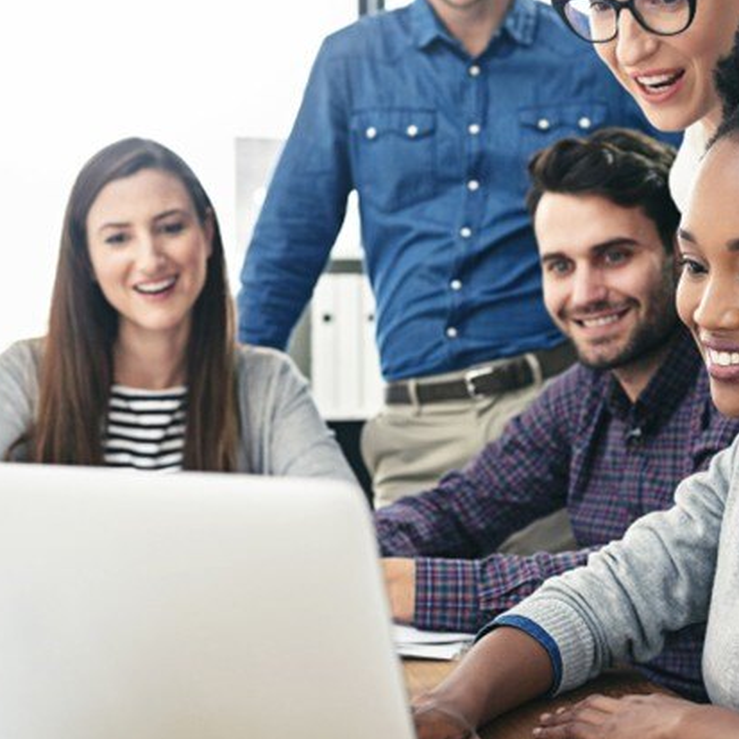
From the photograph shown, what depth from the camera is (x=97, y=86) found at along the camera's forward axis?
3.59 metres

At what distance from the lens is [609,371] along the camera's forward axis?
195cm

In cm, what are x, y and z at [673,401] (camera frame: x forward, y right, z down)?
(184, 40, 4)

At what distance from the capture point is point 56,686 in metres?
0.74

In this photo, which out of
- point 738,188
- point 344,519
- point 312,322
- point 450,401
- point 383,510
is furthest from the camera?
point 312,322

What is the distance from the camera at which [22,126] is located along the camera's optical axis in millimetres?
3561

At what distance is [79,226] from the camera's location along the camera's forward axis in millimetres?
2342

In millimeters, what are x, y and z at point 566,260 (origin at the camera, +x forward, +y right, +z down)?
(2029, 283, -157)

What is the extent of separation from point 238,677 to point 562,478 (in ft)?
4.60

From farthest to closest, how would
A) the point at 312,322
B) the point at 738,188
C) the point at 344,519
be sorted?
the point at 312,322
the point at 738,188
the point at 344,519

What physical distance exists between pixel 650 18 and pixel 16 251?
2349 millimetres

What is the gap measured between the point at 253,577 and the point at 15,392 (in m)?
1.71

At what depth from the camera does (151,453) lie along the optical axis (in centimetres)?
223

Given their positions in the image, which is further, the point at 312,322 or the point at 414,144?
the point at 312,322

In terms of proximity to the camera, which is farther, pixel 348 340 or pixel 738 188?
pixel 348 340

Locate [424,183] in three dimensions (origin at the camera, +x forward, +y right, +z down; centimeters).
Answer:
(275, 11, -36)

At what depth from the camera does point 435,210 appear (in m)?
2.73

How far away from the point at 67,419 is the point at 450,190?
915 mm

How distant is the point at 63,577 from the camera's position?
2.36 feet

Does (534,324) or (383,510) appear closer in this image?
(383,510)

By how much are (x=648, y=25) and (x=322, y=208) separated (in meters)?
1.24

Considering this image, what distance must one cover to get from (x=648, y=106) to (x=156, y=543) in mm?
1182

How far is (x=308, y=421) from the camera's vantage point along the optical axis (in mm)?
2271
